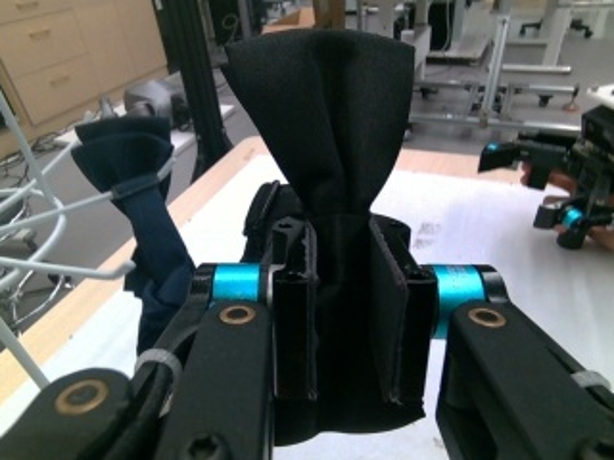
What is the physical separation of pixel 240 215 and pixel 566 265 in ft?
1.23

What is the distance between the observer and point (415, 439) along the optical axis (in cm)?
29.8

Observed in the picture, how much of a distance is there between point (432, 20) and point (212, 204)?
117.35 inches

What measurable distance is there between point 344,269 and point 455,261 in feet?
1.27

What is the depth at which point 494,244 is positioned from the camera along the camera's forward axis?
465 millimetres

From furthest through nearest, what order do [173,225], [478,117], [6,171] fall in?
[6,171], [478,117], [173,225]

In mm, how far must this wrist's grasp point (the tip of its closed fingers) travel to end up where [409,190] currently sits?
471

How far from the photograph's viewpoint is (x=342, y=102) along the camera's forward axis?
0.303 ft

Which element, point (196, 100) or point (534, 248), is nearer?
point (534, 248)

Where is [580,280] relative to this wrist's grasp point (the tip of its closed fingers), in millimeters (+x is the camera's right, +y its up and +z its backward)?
(261, -42, -298)

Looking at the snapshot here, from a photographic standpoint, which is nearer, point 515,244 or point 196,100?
point 515,244

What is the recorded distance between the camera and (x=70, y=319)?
0.43 m

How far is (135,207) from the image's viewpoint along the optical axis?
18.7 centimetres

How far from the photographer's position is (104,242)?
65.35 inches

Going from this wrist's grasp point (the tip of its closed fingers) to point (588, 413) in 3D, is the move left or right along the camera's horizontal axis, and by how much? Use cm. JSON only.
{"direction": "right", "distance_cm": 2.6}

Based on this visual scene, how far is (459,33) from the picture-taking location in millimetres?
3131

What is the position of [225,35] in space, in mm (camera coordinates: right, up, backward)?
(-685, 1633, -3463)

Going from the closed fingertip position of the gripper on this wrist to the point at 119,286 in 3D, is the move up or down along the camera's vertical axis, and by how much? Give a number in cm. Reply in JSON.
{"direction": "down", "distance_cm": 5.5}

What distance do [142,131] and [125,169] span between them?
0.070 feet

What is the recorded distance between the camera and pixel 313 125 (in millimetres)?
91

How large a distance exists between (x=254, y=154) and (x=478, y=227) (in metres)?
0.39

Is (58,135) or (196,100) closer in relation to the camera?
(196,100)

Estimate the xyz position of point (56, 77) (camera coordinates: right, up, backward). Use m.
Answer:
(-1.542, 0.940, -2.511)

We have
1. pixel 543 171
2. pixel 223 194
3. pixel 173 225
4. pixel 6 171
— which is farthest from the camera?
pixel 6 171

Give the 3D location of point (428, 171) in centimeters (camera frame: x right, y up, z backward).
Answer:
(18.4, 8.9, -63.4)

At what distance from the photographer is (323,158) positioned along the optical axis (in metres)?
0.09
